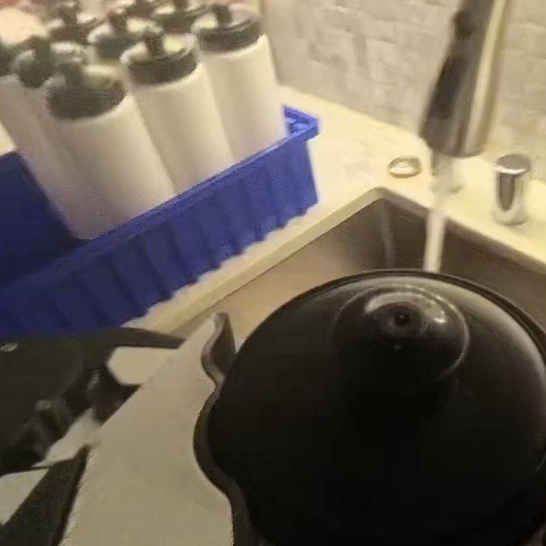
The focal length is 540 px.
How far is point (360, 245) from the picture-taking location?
752mm

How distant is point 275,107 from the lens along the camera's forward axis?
2.134 feet

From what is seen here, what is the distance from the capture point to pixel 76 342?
0.938ft

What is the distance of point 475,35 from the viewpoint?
0.29 meters

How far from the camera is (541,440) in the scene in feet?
0.26

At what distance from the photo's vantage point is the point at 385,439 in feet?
0.27

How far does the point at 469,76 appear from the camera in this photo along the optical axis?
298mm
